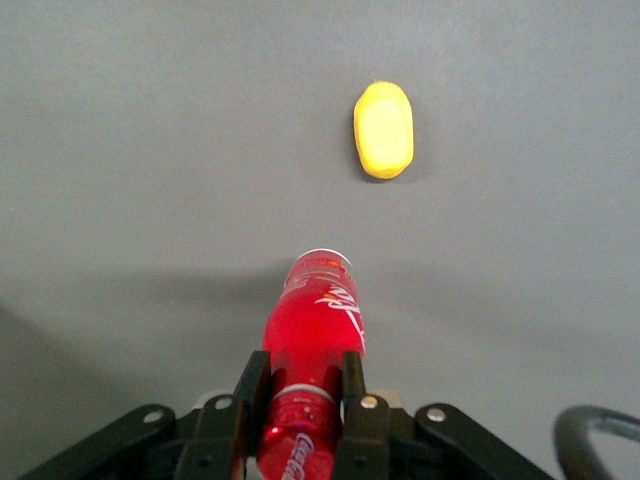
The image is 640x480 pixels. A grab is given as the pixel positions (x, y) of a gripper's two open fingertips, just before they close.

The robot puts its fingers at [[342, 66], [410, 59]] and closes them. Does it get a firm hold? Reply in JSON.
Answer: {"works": false, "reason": "misses"}

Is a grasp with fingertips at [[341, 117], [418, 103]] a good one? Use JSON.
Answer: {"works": true}

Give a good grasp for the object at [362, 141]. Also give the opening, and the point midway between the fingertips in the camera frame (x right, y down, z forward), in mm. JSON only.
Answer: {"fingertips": [[343, 136], [419, 127]], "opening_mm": 70, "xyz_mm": [52, -100, 355]}

